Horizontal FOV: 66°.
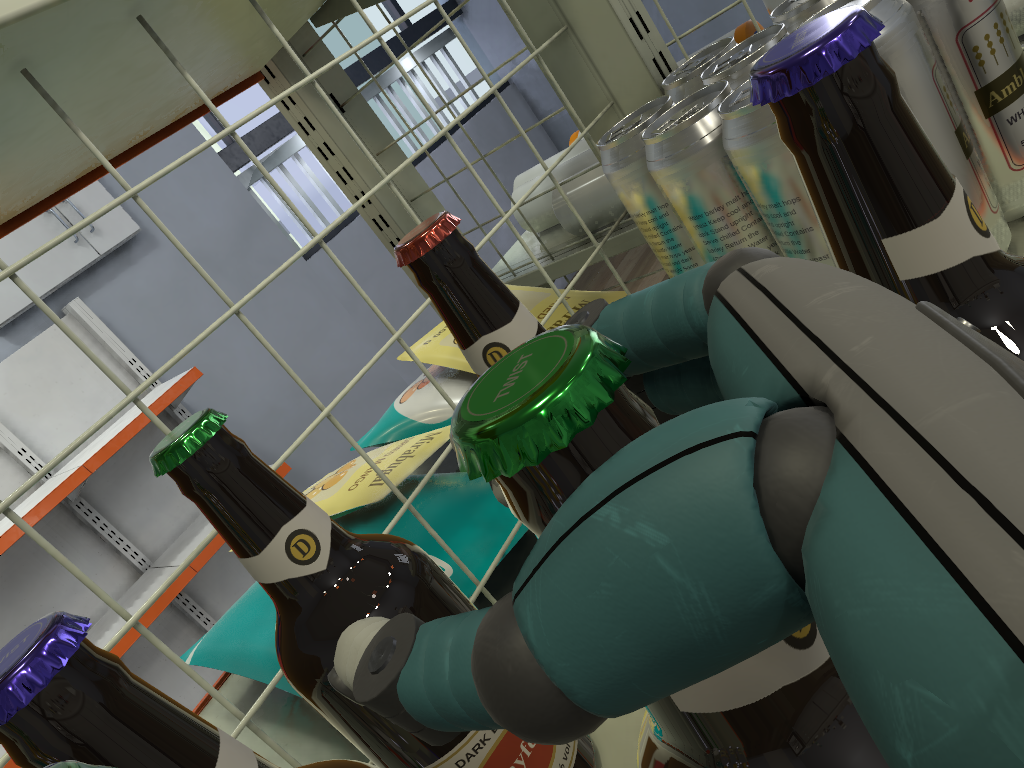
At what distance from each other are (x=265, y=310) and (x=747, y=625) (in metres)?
3.113

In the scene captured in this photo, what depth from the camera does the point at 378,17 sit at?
967.8cm

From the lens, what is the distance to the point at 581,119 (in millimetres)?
610

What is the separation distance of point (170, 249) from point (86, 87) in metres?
2.626

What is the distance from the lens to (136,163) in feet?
9.155

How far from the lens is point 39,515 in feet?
6.633

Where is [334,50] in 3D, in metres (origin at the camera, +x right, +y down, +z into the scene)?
(-1.702, -3.199, 7.591)

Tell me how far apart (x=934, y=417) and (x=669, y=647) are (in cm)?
3.3

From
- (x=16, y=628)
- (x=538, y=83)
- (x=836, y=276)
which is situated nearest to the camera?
(x=836, y=276)

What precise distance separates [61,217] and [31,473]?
816 mm

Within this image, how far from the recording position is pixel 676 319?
0.416ft

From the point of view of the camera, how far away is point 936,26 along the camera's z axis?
421 mm

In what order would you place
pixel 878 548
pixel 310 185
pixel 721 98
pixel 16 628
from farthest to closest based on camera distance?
1. pixel 310 185
2. pixel 16 628
3. pixel 721 98
4. pixel 878 548

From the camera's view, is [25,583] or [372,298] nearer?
[25,583]

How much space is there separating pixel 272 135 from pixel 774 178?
318.2 cm

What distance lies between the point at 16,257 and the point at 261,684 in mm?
2338

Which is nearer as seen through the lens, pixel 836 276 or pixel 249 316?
pixel 836 276

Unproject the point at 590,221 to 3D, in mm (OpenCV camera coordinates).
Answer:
(82, -170, 828)

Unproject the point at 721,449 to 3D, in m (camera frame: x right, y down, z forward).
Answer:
(0.021, 0.006, 0.078)

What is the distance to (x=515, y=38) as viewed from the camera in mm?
4121

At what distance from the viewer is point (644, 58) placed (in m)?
0.558

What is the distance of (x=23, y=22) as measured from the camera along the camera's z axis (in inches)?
11.12

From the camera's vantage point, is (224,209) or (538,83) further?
(538,83)
